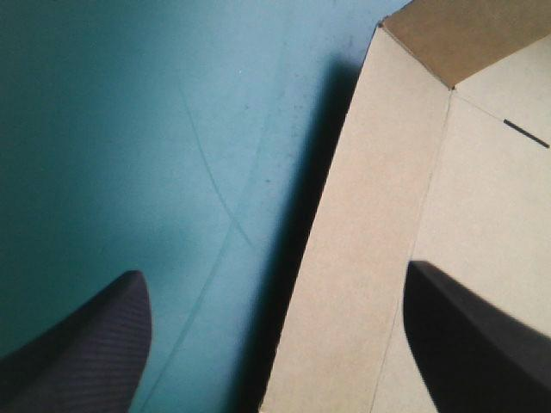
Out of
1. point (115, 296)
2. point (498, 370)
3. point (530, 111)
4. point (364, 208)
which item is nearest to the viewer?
point (498, 370)

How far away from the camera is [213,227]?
0.263 metres

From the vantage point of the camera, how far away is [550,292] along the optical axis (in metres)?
0.375

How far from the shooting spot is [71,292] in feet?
0.755

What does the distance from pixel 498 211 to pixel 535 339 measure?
0.313 metres

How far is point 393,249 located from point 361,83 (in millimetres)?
122

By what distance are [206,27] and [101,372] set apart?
8.91 inches

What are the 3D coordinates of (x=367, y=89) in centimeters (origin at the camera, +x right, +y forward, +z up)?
(6.7, 30.4, 6.8)

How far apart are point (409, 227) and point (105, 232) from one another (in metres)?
0.211

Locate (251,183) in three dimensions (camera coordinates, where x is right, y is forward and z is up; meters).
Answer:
(-0.013, 0.274, 0.001)

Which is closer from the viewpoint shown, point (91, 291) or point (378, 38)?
point (91, 291)

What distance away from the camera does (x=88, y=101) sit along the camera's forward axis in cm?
24.0

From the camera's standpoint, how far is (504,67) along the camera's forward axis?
1.213 feet

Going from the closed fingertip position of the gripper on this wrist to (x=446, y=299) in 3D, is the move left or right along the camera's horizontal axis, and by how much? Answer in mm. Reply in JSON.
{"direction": "right", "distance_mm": 36}

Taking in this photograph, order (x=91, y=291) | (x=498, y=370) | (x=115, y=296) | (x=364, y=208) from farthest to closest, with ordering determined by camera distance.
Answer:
(x=364, y=208) > (x=91, y=291) > (x=115, y=296) > (x=498, y=370)

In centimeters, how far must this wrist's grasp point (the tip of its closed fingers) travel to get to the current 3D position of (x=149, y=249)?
14.7

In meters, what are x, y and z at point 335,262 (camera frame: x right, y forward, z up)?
(0.042, 0.284, -0.052)

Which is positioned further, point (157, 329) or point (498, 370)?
point (157, 329)

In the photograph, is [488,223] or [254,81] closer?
[254,81]

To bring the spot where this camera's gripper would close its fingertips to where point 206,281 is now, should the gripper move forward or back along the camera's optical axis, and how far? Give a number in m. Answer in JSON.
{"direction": "forward", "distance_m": 0.140}

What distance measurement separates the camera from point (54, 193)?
230 mm

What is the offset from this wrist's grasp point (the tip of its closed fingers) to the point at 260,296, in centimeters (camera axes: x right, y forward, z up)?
(-0.9, 15.2, -4.0)

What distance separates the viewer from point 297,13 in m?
0.294

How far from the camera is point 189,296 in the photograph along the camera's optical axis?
25.6cm

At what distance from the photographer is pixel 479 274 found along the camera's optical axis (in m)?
0.344

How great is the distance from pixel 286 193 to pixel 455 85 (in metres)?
0.174
